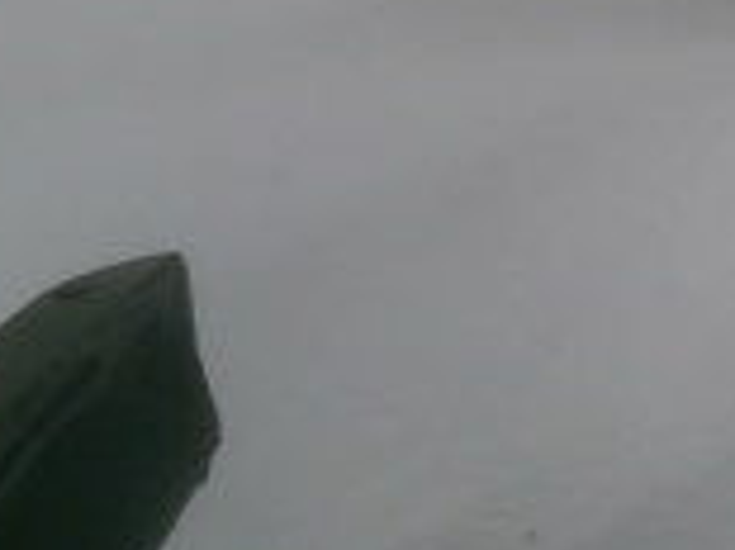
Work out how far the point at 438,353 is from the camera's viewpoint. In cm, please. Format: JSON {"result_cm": 15.8}
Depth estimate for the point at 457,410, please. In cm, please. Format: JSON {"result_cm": 15.3}
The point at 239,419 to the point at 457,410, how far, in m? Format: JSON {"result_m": 0.031}
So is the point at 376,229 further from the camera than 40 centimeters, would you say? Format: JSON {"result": false}
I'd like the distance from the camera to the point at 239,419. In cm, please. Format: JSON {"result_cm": 15.4}
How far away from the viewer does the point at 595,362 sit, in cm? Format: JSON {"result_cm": 15.6}
